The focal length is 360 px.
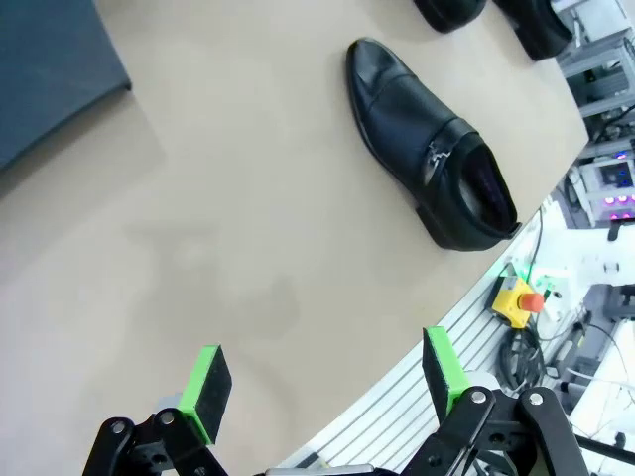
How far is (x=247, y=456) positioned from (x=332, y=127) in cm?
36.5

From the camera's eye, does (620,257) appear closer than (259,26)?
No

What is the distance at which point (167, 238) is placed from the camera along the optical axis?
0.310m

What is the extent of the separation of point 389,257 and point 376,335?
0.089m

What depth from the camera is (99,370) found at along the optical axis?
0.280m

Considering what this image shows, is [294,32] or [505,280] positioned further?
[505,280]

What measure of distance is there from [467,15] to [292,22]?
0.243 m

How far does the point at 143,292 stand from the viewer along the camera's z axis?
11.82 inches

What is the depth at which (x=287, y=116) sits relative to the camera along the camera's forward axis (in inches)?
13.97

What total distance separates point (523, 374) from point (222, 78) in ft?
2.502

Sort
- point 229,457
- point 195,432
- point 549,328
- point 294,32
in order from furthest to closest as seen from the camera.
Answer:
point 549,328, point 294,32, point 229,457, point 195,432

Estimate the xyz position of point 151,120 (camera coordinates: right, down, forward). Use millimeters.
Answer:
(-160, -117, 303)

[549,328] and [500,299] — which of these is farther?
[549,328]

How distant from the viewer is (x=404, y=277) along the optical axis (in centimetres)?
40.6

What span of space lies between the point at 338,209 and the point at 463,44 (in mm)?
346

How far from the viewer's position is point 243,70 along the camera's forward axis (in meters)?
0.337

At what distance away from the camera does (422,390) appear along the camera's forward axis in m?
0.579

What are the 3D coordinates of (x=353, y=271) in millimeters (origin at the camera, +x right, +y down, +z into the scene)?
(36, 29, 381)

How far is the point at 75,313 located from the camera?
0.274 metres

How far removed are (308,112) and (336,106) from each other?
3.6 cm

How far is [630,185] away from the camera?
72.81 inches

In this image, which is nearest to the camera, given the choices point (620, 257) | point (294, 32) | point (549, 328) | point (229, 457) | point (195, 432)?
point (195, 432)

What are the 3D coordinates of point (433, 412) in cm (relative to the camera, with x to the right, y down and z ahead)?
(20.7, 30.8, 59.1)
